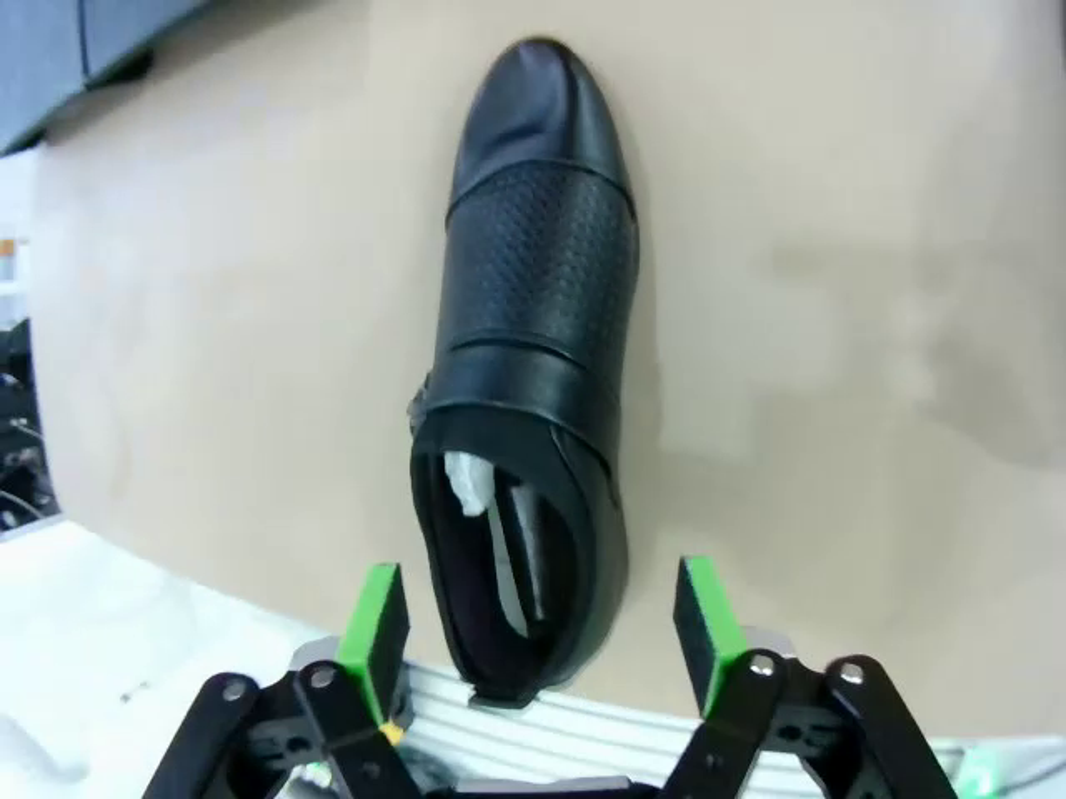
width (the black shoe): 7 cm
the table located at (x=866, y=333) depth (from camera): 22 cm
